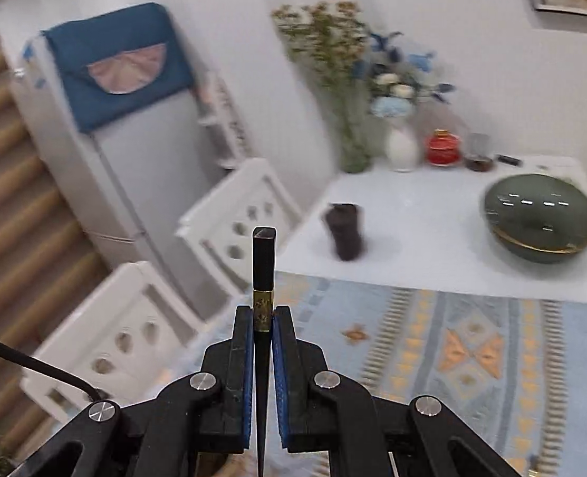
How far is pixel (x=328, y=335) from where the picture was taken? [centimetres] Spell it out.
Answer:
fifty-two centimetres
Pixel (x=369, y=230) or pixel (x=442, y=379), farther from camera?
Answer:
pixel (x=369, y=230)
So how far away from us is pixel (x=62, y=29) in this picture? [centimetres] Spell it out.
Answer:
sixty-nine centimetres
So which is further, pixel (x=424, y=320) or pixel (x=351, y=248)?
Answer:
pixel (x=351, y=248)
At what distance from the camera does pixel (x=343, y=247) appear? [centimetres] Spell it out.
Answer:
sixty-six centimetres
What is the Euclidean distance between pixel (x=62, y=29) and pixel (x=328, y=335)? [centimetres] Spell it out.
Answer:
one hundred seventeen centimetres
